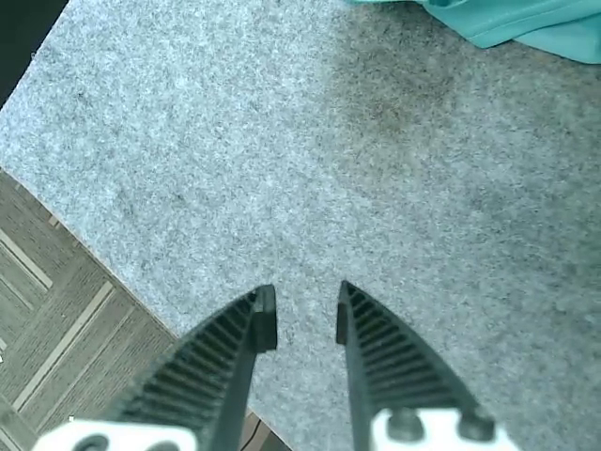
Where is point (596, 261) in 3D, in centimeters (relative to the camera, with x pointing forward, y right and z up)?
(24.2, 17.0, -2.0)

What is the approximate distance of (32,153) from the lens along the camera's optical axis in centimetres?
31.9

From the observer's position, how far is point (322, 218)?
27.5 cm

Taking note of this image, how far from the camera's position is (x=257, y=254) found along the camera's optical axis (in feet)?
0.938

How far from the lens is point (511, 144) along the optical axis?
250 mm

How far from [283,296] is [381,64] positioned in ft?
0.528

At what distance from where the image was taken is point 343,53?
0.269 metres

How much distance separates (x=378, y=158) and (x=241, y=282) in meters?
0.123

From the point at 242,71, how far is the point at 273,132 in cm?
4.6

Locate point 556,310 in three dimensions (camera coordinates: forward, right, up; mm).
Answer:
(248, 150, -49)

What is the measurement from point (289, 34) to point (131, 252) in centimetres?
18.5

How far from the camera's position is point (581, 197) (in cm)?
24.3

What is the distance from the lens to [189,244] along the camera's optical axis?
0.972ft

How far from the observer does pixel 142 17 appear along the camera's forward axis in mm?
298

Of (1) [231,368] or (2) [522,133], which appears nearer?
(1) [231,368]

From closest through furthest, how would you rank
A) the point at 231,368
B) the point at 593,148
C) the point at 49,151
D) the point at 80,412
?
the point at 231,368 → the point at 593,148 → the point at 49,151 → the point at 80,412

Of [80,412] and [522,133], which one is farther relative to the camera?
[80,412]

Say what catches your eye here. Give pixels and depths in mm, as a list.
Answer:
- wood-pattern floor (56,339): 1063 mm
